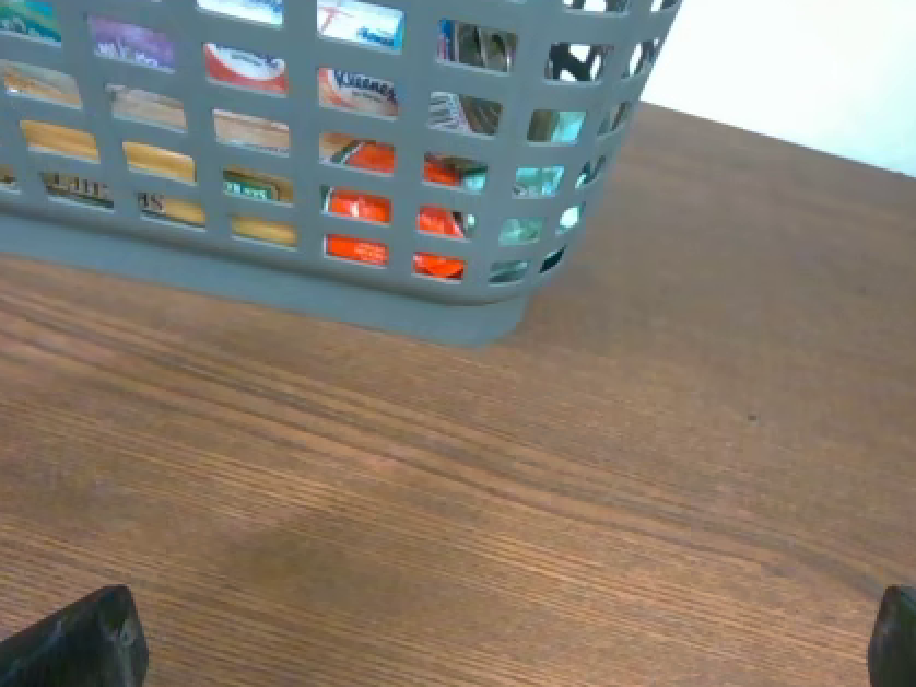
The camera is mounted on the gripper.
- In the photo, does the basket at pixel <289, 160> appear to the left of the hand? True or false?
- true
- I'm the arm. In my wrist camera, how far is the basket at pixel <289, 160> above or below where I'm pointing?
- up by 0.031 metres
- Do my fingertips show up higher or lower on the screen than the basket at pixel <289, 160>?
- lower
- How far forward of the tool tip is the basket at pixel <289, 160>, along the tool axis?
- approximately 0.194 metres
